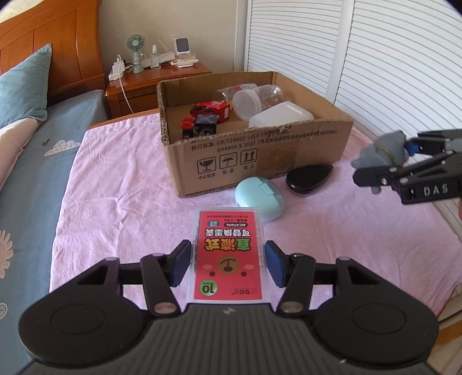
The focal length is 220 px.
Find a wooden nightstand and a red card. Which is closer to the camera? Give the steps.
Wooden nightstand: at (140, 89), depth ≈ 76.7 cm
Red card: at (227, 261), depth ≈ 14.3 cm
Comparison: 14.3 < 76.7
Closer to the camera: red card
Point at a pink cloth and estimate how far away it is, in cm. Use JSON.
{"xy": [121, 208], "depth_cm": 23.6}
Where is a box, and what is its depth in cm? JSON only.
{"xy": [215, 161], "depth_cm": 22.7}
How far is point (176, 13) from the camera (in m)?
0.855
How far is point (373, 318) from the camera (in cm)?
4.6
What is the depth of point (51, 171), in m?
0.408
